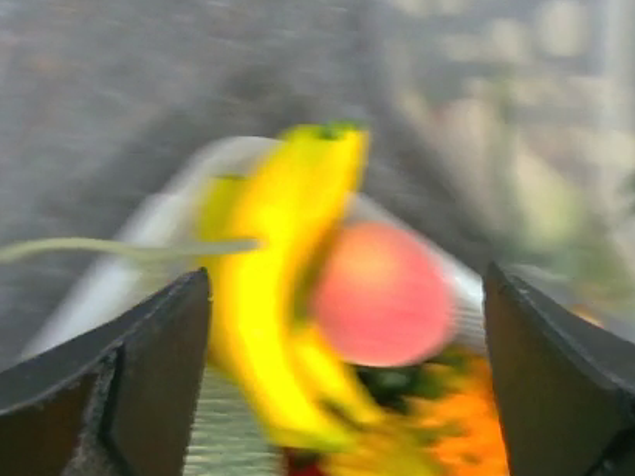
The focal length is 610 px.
[request] What depth would a depth sensor at the camera report for pixel [220, 179]? Use inches. Leave out the unit.
[reply] 13
[request] What distance is pixel [519, 433] from the camera at? Use inches. Leave out the unit.
[reply] 5
[request] Could you check which is nearer to the camera, pixel [151, 121] or pixel [389, 450]?
[reply] pixel [389, 450]
